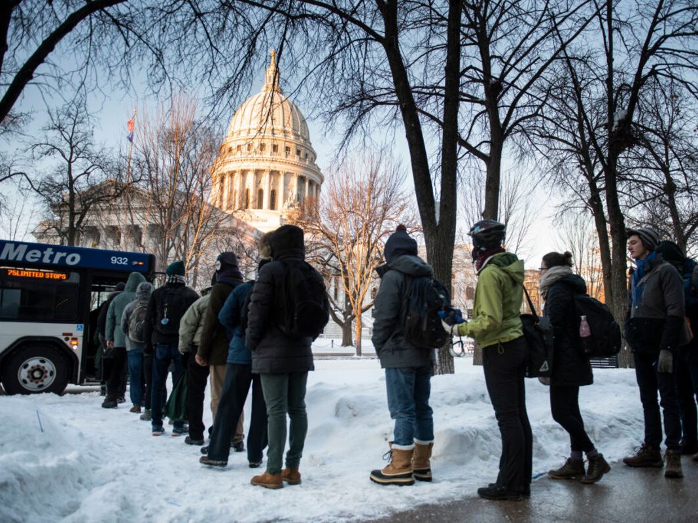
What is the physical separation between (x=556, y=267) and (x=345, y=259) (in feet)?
97.0

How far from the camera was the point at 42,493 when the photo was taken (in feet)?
11.1

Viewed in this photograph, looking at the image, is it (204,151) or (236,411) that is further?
(204,151)

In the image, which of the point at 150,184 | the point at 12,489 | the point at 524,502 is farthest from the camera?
the point at 150,184

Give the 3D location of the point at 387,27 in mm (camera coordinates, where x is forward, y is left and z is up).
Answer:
(8614, -574, 3483)

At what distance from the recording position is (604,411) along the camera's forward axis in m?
6.54

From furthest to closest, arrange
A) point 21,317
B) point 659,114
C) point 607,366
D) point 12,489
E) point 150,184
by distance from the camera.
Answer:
point 150,184, point 607,366, point 659,114, point 21,317, point 12,489

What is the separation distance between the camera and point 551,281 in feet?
15.2

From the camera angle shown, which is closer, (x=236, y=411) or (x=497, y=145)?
(x=236, y=411)

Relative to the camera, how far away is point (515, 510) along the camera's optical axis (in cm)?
362

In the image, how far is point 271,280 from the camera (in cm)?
437

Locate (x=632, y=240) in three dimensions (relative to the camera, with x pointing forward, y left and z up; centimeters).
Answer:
(500, -247, 18)

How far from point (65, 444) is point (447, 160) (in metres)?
6.71

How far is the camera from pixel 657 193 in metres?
17.1

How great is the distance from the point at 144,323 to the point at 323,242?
29.4m

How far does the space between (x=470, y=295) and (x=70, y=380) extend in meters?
38.7

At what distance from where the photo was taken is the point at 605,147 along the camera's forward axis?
47.3 ft

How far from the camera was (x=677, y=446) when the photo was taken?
4.54 m

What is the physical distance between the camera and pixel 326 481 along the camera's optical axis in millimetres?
4353

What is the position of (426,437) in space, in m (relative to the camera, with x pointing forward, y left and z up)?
(4.43, -0.59, -1.34)

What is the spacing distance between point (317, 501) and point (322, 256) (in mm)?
33457

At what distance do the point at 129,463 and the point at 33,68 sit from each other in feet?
14.3

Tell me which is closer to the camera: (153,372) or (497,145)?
(153,372)
